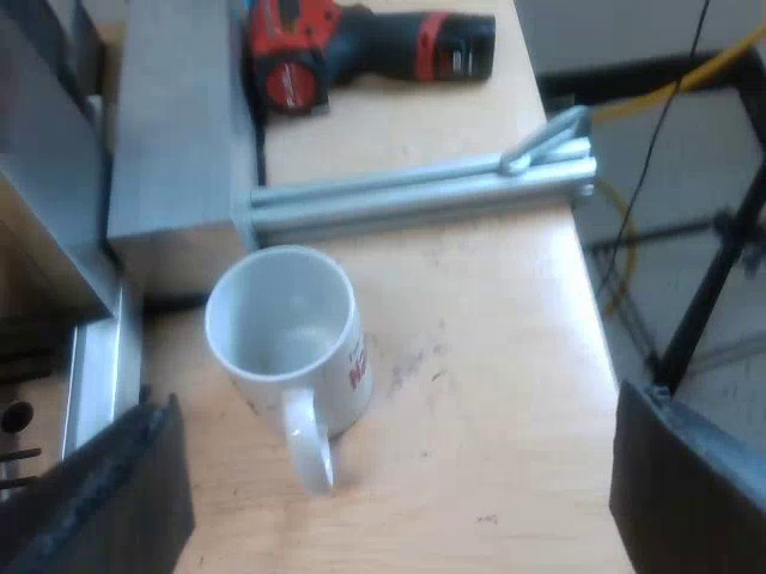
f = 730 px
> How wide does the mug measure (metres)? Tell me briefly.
It's about 0.08 meters across.
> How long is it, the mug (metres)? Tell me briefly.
It's about 0.12 meters long.
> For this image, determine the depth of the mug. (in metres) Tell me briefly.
Roughly 0.46 meters.
